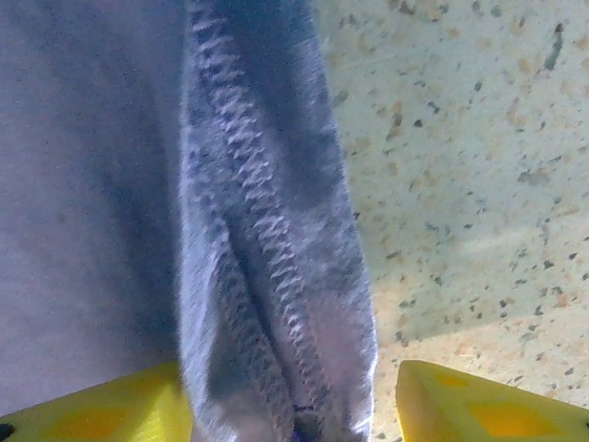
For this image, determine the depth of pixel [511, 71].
0.078 m.
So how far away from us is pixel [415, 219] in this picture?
0.089 m.
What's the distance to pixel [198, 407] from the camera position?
0.088 m.
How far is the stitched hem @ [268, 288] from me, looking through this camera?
0.088 m.
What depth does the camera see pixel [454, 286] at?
0.096 m.
